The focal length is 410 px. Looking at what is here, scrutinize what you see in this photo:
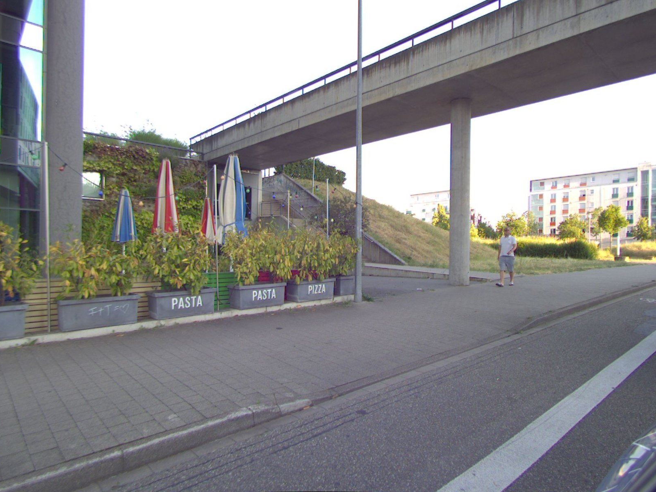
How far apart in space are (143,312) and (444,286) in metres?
8.06

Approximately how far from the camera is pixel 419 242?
24.7m

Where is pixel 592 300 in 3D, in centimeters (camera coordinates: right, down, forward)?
(603, 119, 942)

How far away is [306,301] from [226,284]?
1.66 m

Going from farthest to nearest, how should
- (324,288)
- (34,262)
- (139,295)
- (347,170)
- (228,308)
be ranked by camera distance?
(347,170), (324,288), (228,308), (139,295), (34,262)

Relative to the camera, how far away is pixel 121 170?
728 inches

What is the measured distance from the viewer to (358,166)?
8881 mm

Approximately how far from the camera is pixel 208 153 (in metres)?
21.5

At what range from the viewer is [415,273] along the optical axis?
15718 mm

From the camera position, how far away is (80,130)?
743cm

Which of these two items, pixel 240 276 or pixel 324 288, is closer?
pixel 240 276

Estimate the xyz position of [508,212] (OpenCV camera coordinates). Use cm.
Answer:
(3155, -567, 7182)

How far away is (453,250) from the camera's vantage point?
41.1ft

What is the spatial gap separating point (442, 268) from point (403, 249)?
14.9ft

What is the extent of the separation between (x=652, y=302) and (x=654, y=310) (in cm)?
135

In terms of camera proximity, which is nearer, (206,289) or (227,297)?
(206,289)

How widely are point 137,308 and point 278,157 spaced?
50.6 feet

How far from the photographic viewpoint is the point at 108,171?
18.1 metres

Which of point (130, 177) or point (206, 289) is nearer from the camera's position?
point (206, 289)

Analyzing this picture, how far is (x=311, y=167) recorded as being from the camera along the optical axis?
95.6ft

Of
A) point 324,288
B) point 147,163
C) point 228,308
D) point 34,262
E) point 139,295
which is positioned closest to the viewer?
point 34,262

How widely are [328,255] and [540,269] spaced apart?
12783mm

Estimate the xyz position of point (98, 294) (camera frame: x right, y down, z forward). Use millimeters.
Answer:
(-3465, 708, 6076)
